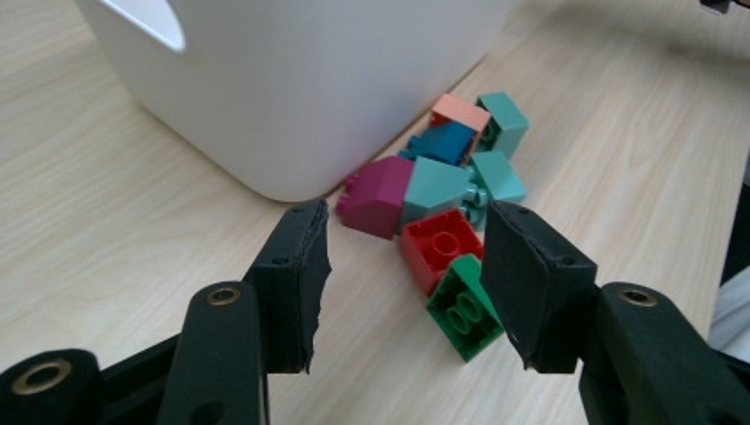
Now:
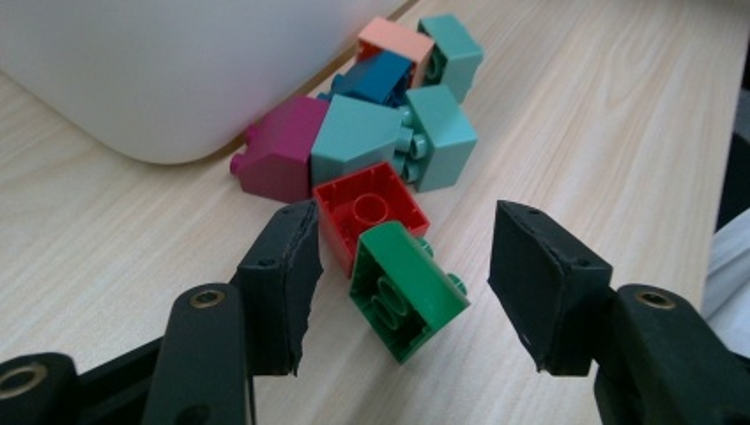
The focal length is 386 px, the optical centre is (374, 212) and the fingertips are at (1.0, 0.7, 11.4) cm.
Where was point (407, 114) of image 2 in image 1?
[472, 172]
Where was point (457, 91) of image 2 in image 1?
[508, 153]
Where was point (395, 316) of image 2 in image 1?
[468, 322]
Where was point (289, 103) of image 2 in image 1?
[384, 161]
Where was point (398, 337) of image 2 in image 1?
[468, 339]
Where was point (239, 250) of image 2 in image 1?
[339, 273]
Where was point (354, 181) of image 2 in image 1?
[433, 222]
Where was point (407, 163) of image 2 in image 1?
[469, 209]
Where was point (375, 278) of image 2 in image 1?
[456, 294]
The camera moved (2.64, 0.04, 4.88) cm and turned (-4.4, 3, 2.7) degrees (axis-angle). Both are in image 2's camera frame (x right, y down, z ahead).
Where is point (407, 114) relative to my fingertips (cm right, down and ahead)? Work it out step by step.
Same point in image 1: (472, 172)
Lens distortion: small
Without the rotation = (472, 172) rotated by (4.4, -3, -2.7) degrees = (449, 138)
Parallax in x = 449 − 407 = 42 px
Pixels from centre = 449 − 374 = 75 px
Depth = (focal length × move right − pixels from centre × move ahead) / parallax = (386 × 2.64 − 75 × 4.88) / 42 = (1019.04 − 366) / 42 = 653.04 / 42 = 15.5 cm
Right of the camera = (x − centre x) × depth / focal length = (407 − 374) × 15.5 / 386 = 1.3 cm
Down from the camera = (y − centre y) × depth / focal length = (114 − 212) × 15.5 / 386 = -3.9 cm
From the fingertips = (right, down, depth) − fingertips = (1.3, -3.9, 15.5) − (1.0, 0.7, 11.4) = (0.3, -4.6, 4.1) cm
Would the fingertips close on that exact spot? no
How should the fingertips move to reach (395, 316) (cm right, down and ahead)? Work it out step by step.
Same point in image 1: (468, 322)
Lens distortion: small
Without the rotation = (468, 322) rotated by (4.4, -3, -2.7) degrees = (450, 286)
Parallax in x = 450 − 395 = 55 px
Pixels from centre = 450 − 374 = 76 px
Depth = (focal length × move right − pixels from centre × move ahead) / parallax = (386 × 2.64 − 76 × 4.88) / 55 = (1019.04 − 370.88) / 55 = 648.16 / 55 = 11.8 cm
Right of the camera = (x − centre x) × depth / focal length = (395 − 374) × 11.8 / 386 = 0.6 cm
Down from the camera = (y − centre y) × depth / focal length = (316 − 212) × 11.8 / 386 = 3.2 cm
From the fingertips = (right, down, depth) − fingertips = (0.6, 3.2, 11.8) − (1.0, 0.7, 11.4) = (-0.4, 2.5, 0.4) cm
Would the fingertips close on that exact spot? no
